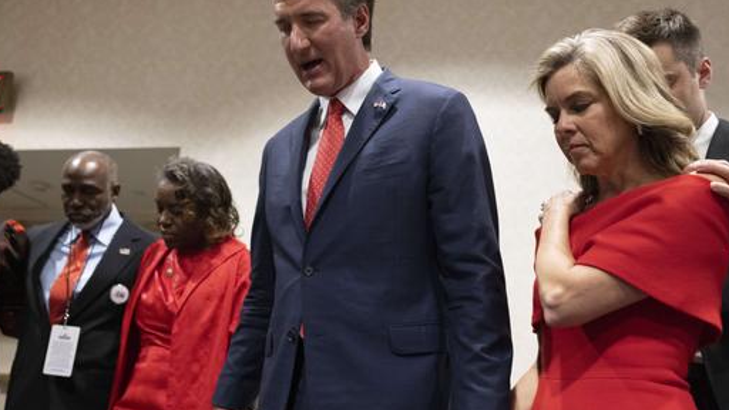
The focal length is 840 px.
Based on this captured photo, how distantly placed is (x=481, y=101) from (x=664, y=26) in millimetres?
2526

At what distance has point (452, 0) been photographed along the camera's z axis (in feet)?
14.8

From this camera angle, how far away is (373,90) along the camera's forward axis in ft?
5.48

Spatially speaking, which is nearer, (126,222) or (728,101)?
(126,222)

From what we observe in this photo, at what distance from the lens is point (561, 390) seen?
4.43 ft

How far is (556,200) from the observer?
60.9 inches

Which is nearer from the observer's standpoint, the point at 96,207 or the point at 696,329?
the point at 696,329

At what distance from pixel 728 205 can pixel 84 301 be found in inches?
88.9

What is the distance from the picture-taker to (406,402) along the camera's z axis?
1436 millimetres

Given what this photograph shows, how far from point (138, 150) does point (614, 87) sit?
3.79 meters

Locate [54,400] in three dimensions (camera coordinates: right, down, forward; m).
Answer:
(-1.03, 0.65, 2.82)

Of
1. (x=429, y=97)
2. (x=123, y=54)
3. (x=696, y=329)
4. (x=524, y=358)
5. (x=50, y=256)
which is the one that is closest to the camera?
(x=696, y=329)

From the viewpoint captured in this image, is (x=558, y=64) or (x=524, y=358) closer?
(x=558, y=64)

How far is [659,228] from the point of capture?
4.28ft

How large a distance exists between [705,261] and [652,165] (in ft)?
0.70

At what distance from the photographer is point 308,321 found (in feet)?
5.02

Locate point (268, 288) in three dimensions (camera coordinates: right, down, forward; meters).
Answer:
(-0.21, 0.18, 1.86)

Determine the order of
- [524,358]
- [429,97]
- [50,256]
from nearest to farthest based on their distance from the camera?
[429,97] < [50,256] < [524,358]

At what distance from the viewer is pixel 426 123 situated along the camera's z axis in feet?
5.17

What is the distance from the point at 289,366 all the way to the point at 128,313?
4.96ft

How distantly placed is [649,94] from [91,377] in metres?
2.16

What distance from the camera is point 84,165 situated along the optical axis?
3.21 meters

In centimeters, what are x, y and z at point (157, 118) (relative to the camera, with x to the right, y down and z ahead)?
(-117, -49, 477)
